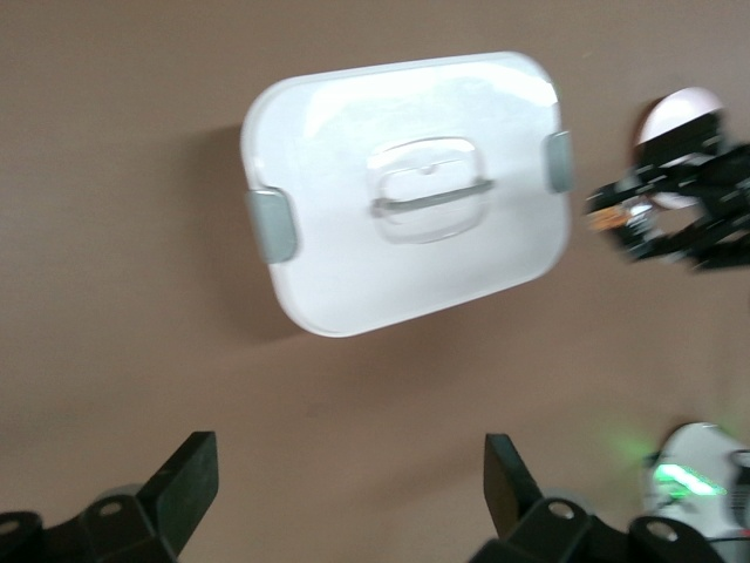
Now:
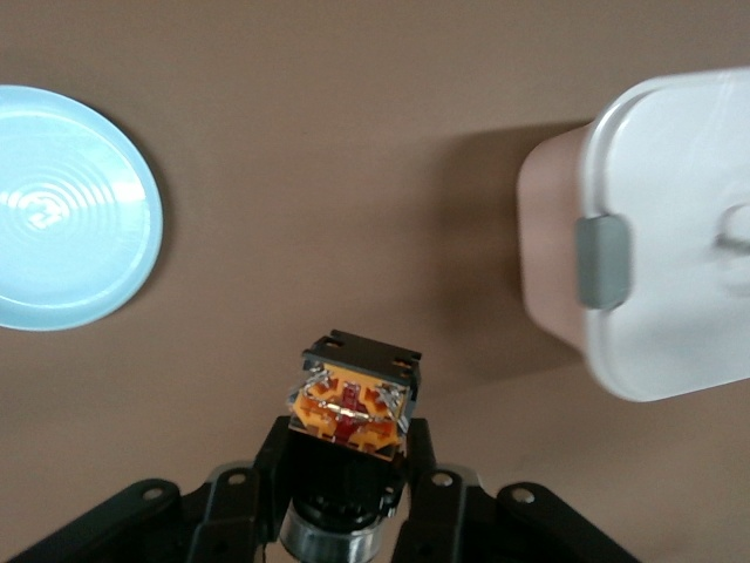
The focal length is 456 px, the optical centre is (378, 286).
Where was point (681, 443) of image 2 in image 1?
[464, 381]
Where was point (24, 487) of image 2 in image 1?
out of view
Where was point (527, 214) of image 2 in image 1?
hidden
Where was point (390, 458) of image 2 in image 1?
moved
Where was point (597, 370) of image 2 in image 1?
[290, 314]
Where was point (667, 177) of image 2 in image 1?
[315, 153]
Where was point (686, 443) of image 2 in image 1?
[468, 381]
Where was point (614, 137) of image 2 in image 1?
[259, 125]
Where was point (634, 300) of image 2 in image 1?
[306, 254]
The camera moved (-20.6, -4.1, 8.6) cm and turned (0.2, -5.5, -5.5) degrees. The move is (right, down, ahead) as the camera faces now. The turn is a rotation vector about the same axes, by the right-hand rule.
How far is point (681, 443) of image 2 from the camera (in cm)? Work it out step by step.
Same point in image 1: (464, 381)
Lens distortion: small
With the camera's turn undone = (464, 381) rotated by (-0.2, 5.5, 5.5) degrees = (500, 395)
Parallax in x = 500 - 681 = -181 px
Pixels from centre = 500 - 378 = 122 px
Depth = (focal length · move right - pixels from centre · move ahead) / parallax = (456 · (-20.6) - 122 · 8.6) / (-181) = (-9393.6 - 1049.2) / (-181) = -10442.8 / (-181) = 57.7 cm
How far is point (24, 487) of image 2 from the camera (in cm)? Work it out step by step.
Same point in image 1: out of view, so can't triangulate
Estimated depth ≈ 39.7 cm
